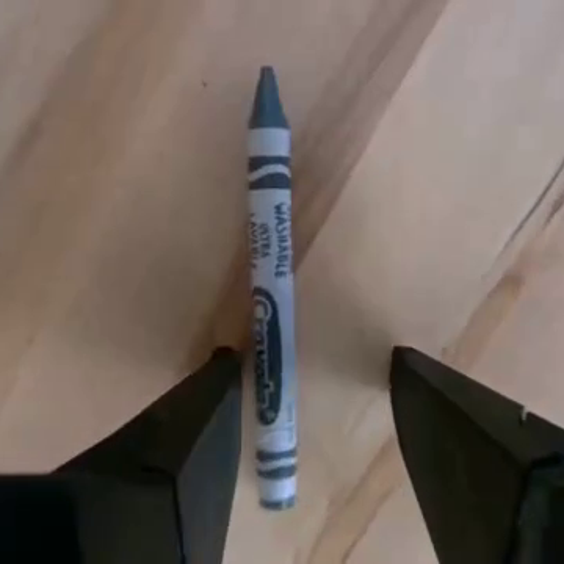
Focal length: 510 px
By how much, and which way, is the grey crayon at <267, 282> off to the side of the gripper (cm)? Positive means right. -1.3
